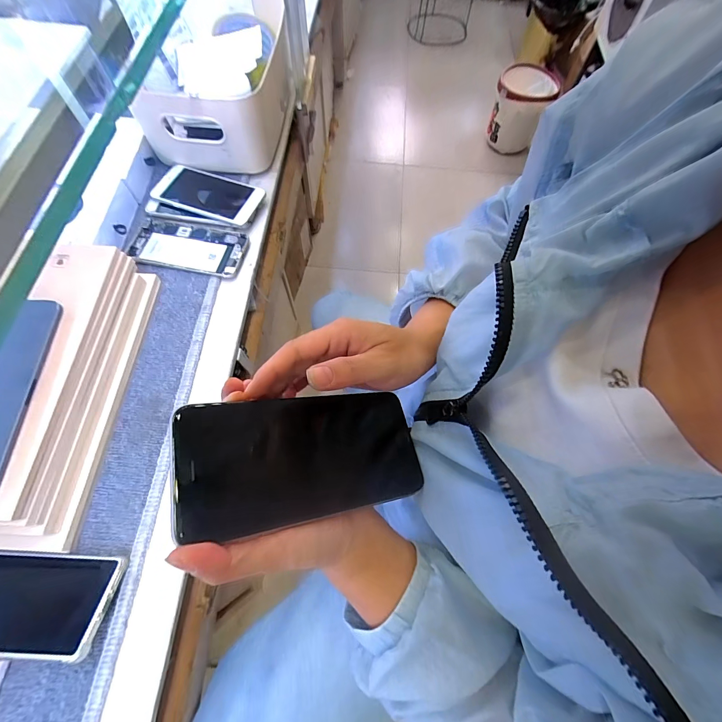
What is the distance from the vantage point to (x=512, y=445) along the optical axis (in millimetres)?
186

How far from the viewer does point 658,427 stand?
14.1 centimetres

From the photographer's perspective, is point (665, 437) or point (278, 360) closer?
point (665, 437)

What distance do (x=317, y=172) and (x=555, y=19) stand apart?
1.366 metres

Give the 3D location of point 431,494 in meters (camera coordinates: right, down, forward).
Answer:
(0.045, 0.087, 0.220)

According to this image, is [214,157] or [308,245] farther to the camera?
[308,245]

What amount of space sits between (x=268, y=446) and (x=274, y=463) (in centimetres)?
1.1

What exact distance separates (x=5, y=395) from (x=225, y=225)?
318 millimetres

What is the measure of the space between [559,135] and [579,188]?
62 millimetres

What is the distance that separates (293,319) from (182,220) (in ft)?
1.869

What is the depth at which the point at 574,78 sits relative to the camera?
150.2cm

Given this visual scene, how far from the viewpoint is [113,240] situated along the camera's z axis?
0.462m

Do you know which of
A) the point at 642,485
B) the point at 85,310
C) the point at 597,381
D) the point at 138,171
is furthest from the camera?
the point at 138,171

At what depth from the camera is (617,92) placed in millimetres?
190

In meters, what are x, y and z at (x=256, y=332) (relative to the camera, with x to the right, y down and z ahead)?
(-0.159, -0.043, 0.516)

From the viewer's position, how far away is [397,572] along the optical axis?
21.7 cm

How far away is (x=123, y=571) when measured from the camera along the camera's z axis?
32.1 centimetres

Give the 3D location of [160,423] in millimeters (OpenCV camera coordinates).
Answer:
(-224, 70, 382)

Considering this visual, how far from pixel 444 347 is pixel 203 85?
2.136 ft

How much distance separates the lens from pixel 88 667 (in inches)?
11.70

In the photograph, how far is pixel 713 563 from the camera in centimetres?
10.7

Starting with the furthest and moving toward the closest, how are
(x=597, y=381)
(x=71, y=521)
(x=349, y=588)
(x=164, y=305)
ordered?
(x=164, y=305) → (x=71, y=521) → (x=349, y=588) → (x=597, y=381)

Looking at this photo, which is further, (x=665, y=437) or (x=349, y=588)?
(x=349, y=588)
